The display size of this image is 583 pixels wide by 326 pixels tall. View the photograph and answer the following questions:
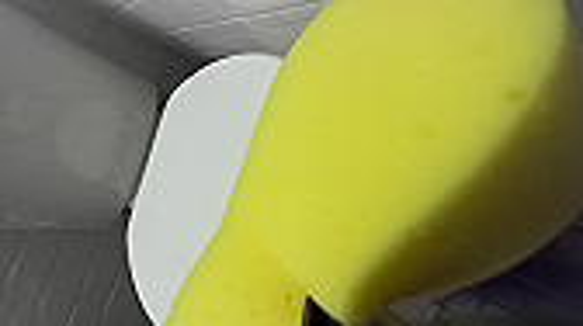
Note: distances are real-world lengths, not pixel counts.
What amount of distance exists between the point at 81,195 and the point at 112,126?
0.436 feet

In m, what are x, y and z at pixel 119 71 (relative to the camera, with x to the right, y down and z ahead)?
(-0.291, -0.168, 0.536)

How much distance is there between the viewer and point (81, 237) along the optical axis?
76.1cm

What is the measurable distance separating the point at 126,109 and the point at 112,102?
2.4 centimetres

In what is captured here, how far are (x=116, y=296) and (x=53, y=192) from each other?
0.510m

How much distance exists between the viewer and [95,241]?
0.787 metres

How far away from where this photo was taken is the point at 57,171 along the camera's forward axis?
1.602ft

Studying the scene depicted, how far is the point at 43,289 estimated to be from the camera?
0.744 meters

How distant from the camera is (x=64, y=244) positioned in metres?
0.742

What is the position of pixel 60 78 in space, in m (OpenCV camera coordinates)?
(-0.357, -0.141, 0.483)

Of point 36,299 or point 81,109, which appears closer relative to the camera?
point 81,109

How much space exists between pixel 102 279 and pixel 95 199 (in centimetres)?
41.7

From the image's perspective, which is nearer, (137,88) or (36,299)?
(137,88)

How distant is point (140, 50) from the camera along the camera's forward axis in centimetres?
73.3

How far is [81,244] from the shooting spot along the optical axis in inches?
30.26

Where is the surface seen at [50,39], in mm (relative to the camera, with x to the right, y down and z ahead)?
(-371, -201, 479)

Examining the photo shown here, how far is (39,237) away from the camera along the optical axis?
70.3 centimetres

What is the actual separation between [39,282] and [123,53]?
0.593 metres

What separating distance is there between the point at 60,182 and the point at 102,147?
0.277ft

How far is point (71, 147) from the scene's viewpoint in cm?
49.2
